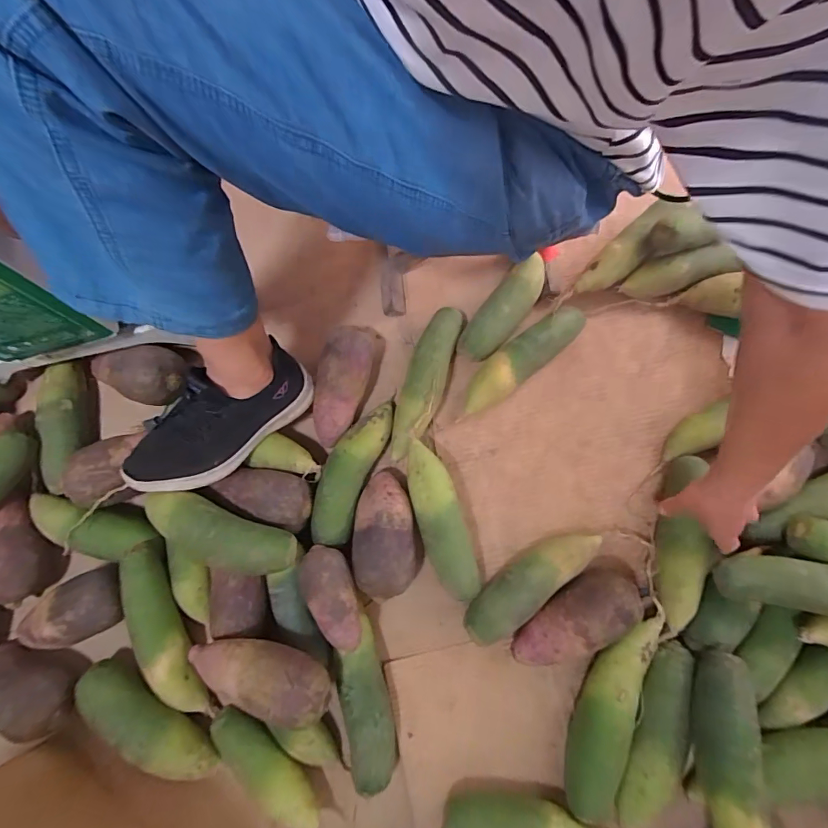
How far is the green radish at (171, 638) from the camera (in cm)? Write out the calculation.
Opposite edges: (135, 545), (188, 713)
Actual size ≈ 20.9 cm
Apparent size = √((188 − 135)² + (713 − 545)²) = 176 px
Focal length ≈ 440 px
Distance = focal length × actual size ÷ apparent size = 440 × 20.9 ÷ 176 = 52.2 cm
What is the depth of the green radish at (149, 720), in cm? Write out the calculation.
Opposite edges: (89, 668), (205, 777)
Actual size ≈ 18.3 cm
Apparent size = √((205 − 89)² + (777 − 668)²) = 159 px
Distance = focal length × actual size ÷ apparent size = 440 × 18.3 ÷ 159 = 50.6 cm
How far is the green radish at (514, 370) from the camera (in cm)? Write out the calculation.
Opposite edges: (457, 419), (584, 314)
Actual size ≈ 22.7 cm
Apparent size = √((584 − 457)² + (419 − 314)²) = 165 px
Distance = focal length × actual size ÷ apparent size = 440 × 22.7 ÷ 165 = 60.5 cm
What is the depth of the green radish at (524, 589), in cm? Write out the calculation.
Opposite edges: (476, 642), (593, 534)
Actual size ≈ 19.5 cm
Apparent size = √((593 − 476)² + (642 − 534)²) = 159 px
Distance = focal length × actual size ÷ apparent size = 440 × 19.5 ÷ 159 = 54.0 cm
